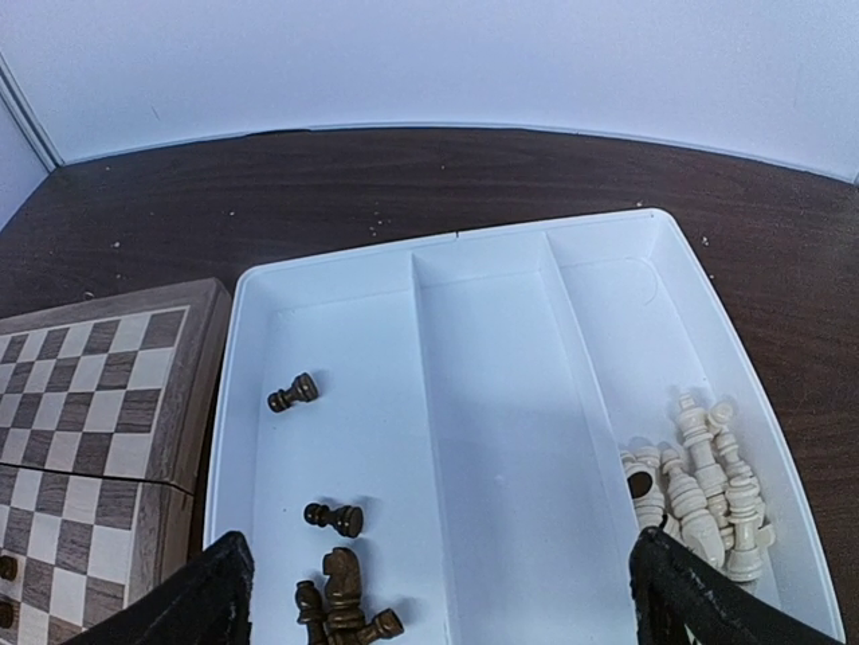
Prompt: Should you shift left or right to be lined up with the white compartmented tray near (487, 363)?
Response: Right.

Prompt: Where's the dark pawn near (346, 520) relative to the claw, left or right?
Response: Left.

Prompt: If the end effector travels 2.4 in straight along where it's pointed, does it stop short of the dark pawn near (346, 520)? True or false?
Response: True.

